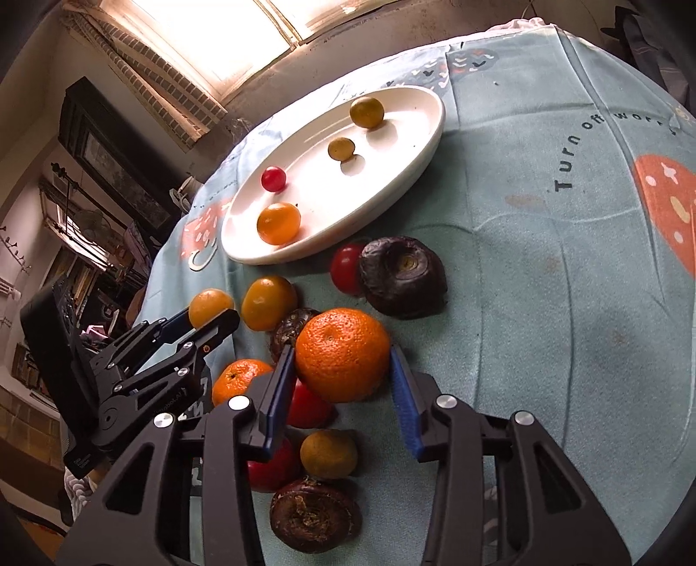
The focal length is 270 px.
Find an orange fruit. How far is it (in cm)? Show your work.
Location: (342, 348)
Opposite edges: (295, 355), (389, 355)
Span in pixels = 389 - 295 = 94 px
Real span ≈ 4.0 cm
Distance = focal length · real span / span in pixels = 270 · 4.0 / 94 = 11.5 cm
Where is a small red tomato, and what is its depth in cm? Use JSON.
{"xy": [310, 411], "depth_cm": 12.4}
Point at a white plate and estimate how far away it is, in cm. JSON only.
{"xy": [337, 197], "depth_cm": 22.4}
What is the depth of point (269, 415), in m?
0.074
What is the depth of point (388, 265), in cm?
12.8
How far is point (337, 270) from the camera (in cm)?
15.3
